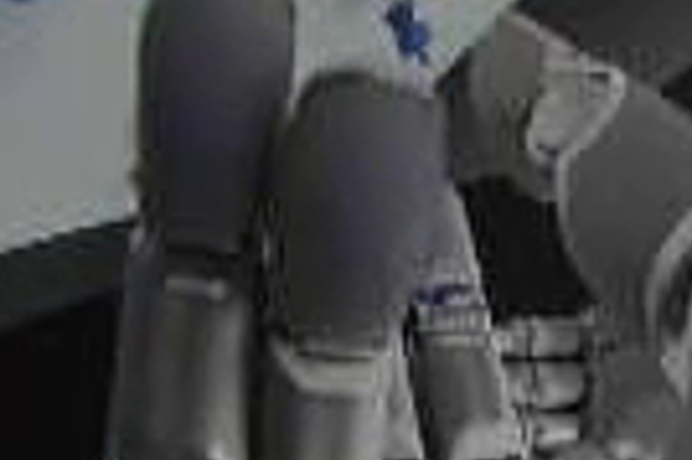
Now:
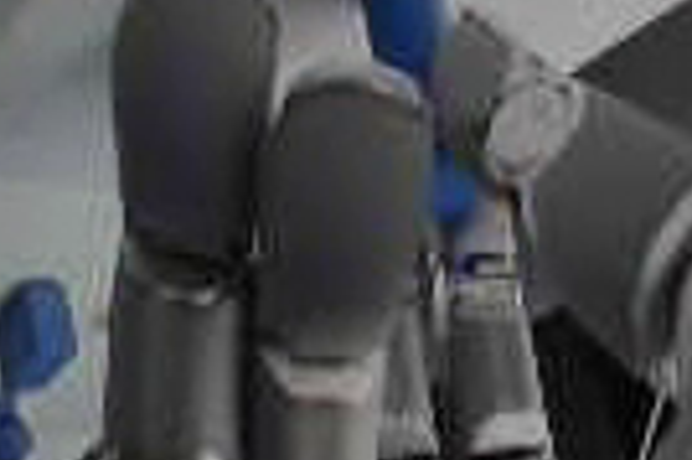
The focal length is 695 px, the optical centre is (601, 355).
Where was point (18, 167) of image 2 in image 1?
out of view
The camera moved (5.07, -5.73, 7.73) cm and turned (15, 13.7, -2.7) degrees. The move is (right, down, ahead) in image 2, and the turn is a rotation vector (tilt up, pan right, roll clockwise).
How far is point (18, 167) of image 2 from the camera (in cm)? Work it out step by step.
Match in image 1: out of view, so can't triangulate
Depth ≈ 11.0 cm
